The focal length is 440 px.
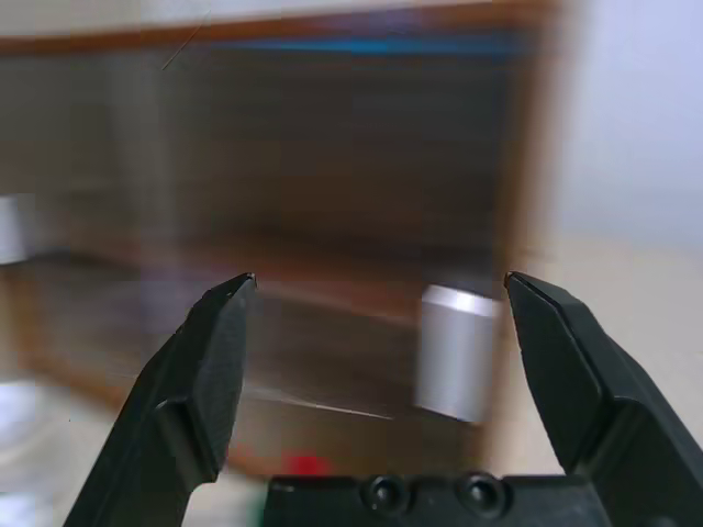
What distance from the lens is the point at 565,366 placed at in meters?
0.080

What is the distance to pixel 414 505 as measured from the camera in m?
0.061

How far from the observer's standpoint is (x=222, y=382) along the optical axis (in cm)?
8.3

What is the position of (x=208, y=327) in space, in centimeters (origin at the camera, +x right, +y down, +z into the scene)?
(-2.6, 1.3, 8.2)

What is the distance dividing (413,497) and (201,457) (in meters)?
0.037

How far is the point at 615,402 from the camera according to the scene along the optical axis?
0.067 m

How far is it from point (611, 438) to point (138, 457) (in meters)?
0.074

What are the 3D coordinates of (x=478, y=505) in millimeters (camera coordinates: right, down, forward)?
(19, 35, 61)

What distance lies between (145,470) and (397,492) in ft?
0.123

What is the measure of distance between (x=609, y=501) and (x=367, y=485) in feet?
0.142

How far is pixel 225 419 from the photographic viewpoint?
0.083 meters

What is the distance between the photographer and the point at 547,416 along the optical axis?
0.085 metres

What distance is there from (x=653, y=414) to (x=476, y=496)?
30 millimetres

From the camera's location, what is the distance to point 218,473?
0.261 ft

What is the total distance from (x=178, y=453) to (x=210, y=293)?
1.39 inches

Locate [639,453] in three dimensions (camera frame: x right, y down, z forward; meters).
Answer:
(0.046, 0.030, 0.067)

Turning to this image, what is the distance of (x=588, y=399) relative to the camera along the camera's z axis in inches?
2.83

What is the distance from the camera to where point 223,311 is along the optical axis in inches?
3.47
